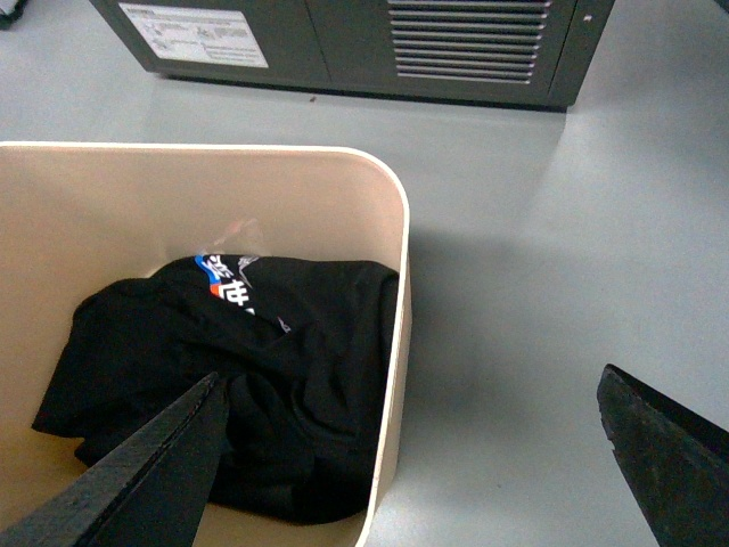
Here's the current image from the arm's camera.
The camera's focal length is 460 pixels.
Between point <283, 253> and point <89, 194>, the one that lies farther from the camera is point <283, 253>.
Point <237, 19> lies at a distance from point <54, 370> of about 16.3 inches.
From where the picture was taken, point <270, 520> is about 14.2 inches away.
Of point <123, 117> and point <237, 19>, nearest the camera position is point <237, 19>.
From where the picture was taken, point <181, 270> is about 19.0 inches away.
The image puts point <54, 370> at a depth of 17.5 inches.
